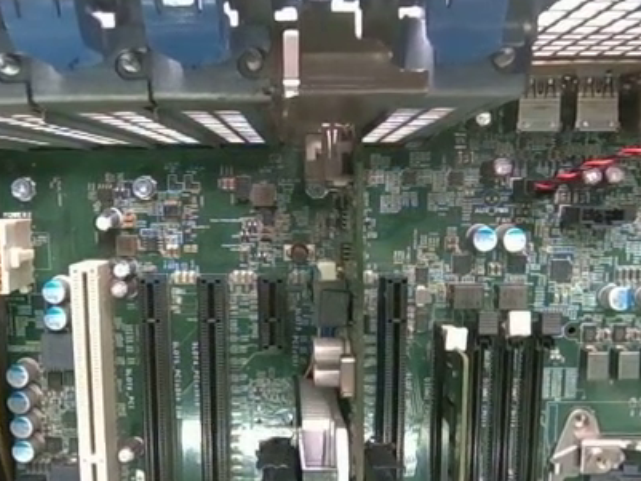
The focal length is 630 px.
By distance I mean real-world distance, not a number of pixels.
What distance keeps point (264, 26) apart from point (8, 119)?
5.8 centimetres

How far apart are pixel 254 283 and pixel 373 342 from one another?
0.045 m

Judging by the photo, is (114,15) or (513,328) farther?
(513,328)

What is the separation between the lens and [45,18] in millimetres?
88

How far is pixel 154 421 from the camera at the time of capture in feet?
0.710

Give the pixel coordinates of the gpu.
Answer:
(326, 441)

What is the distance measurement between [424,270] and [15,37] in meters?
0.154

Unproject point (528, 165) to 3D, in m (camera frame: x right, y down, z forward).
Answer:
(0.069, -0.025, 0.215)

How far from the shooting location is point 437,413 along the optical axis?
218 mm

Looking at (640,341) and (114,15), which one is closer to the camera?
(114,15)

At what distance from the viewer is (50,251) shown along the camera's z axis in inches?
8.36

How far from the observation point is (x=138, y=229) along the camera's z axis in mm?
213

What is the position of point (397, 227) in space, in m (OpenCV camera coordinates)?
(0.026, -0.004, 0.215)

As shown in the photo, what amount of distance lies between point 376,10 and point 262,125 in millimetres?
53

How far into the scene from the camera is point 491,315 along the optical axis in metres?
0.206

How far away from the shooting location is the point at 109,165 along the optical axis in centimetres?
21.1

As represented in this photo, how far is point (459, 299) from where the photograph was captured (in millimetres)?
215
